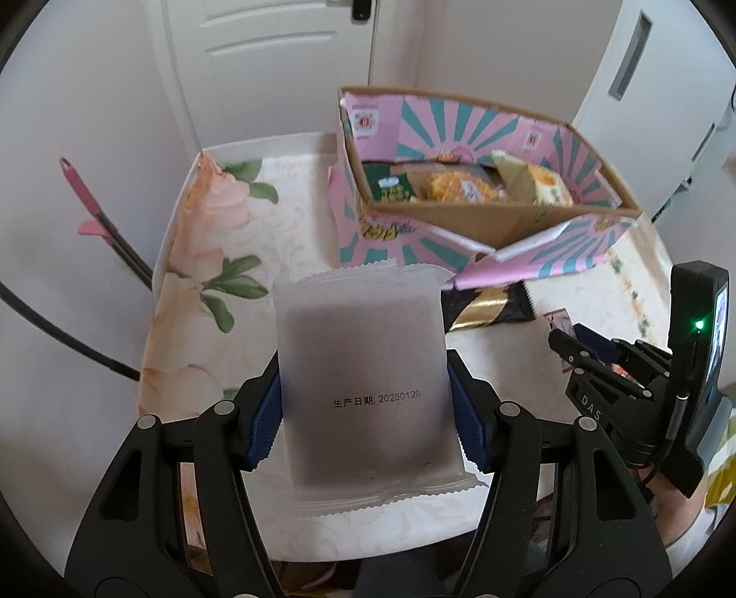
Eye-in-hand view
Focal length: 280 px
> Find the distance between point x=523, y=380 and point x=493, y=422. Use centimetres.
17.1 centimetres
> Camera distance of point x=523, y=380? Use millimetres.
205 millimetres
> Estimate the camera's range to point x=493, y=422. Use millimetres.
70 millimetres
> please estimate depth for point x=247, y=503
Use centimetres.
4.6 centimetres
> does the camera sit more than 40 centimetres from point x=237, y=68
yes
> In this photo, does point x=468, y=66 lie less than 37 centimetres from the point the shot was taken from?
no
